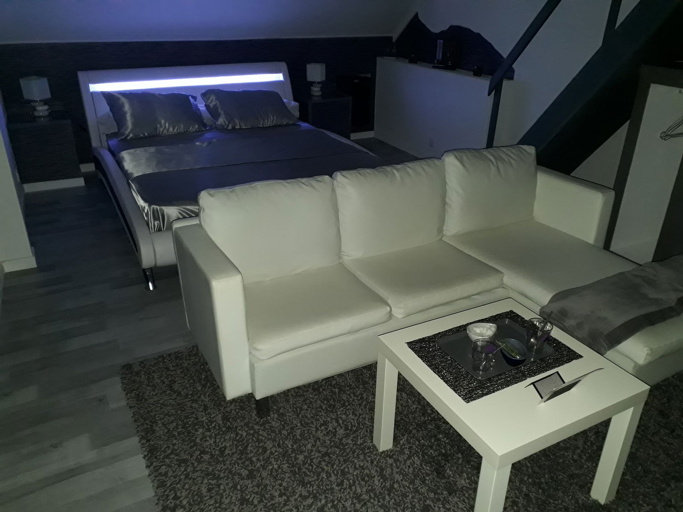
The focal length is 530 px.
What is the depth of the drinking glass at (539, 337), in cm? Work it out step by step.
Endpoints: (535, 317), (535, 352)
Actual size ~ 10.5 cm
Size in the image = 352 - 317 = 35 px
Distance from the camera = focal length * actual size / size in the image = 530 * 10.5 / 35 = 159.0 cm
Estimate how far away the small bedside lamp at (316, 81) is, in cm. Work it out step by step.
Endpoints: (315, 63), (315, 97)
Actual size ~ 35.0 cm
Size in the image = 97 - 63 = 34 px
Distance from the camera = focal length * actual size / size in the image = 530 * 35.0 / 34 = 545.6 cm
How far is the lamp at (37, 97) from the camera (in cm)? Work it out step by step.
Endpoints: (32, 76), (42, 116)
Actual size ~ 33.8 cm
Size in the image = sqrt((42 - 32)**2 + (116 - 76)**2) = 41 px
Distance from the camera = focal length * actual size / size in the image = 530 * 33.8 / 41 = 436.9 cm
